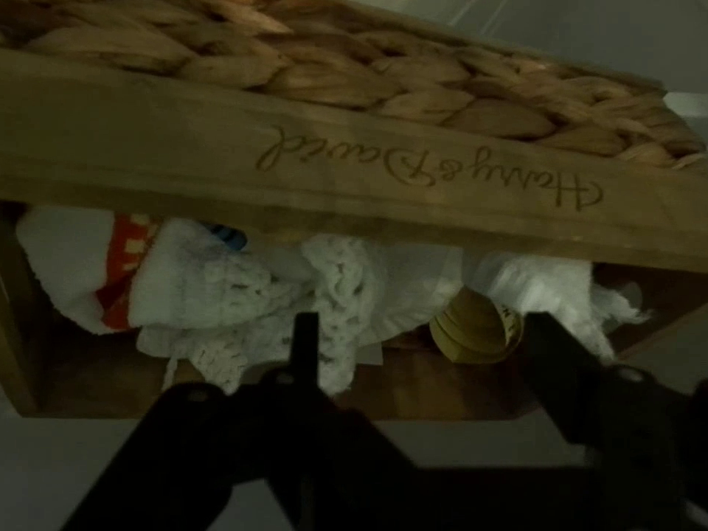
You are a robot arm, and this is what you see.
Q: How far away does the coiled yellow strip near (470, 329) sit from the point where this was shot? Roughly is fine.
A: 35 cm.
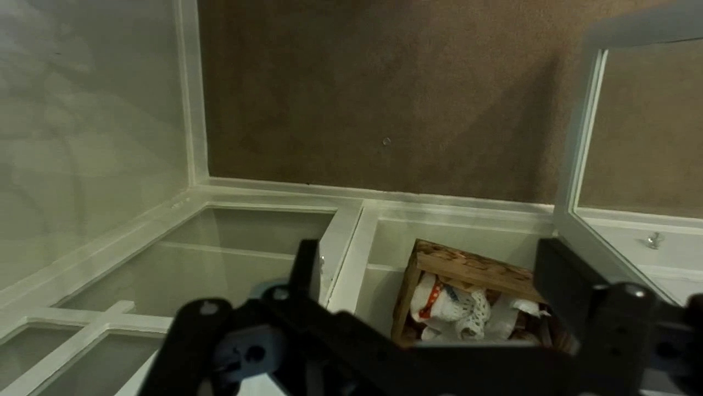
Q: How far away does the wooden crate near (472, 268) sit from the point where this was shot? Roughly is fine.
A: 71 cm.
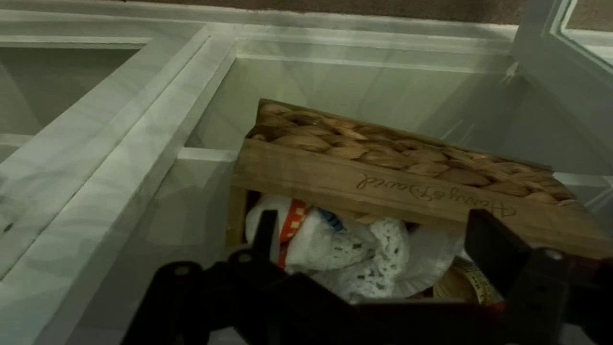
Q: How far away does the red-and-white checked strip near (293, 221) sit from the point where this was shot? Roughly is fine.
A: 30 cm.
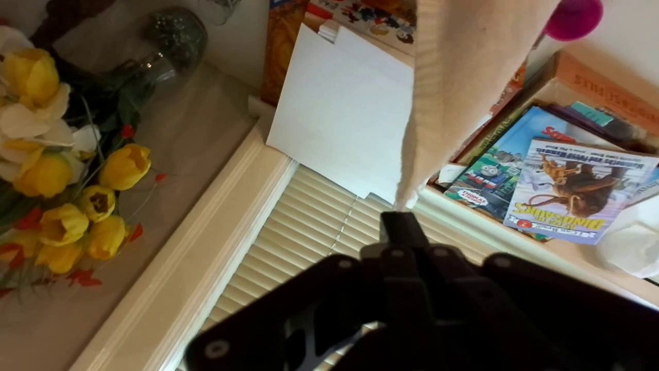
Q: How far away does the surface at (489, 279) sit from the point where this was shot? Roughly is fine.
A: 11 cm.
